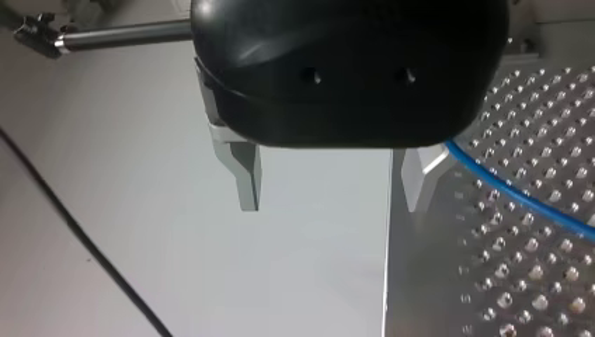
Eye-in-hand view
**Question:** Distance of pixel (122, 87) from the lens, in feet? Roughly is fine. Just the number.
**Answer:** 5

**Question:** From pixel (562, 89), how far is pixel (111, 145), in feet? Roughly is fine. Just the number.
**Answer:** 5

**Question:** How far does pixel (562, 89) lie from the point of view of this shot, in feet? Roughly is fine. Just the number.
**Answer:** 1

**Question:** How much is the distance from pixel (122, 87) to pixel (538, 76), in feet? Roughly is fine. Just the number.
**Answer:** 5

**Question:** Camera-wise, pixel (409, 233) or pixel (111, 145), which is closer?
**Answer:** pixel (409, 233)

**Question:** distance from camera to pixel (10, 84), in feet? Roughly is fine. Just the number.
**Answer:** 6

